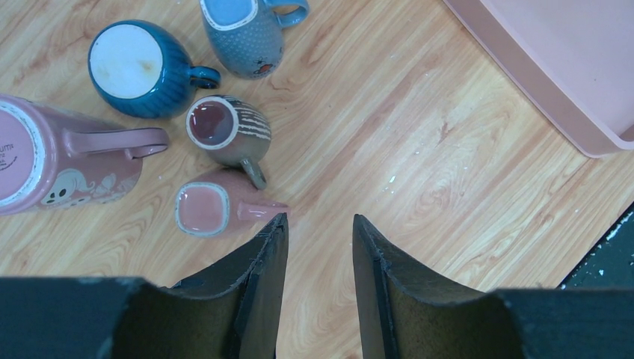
**To grab the pink dotted mug near [71, 162], should the gripper head left or right in the camera's view?**
left

**Sweeping your gaze down the frame from its upper edge, which would you notice first, the blue mug near [146, 78] or the pink dotted mug near [71, 162]?**
the blue mug

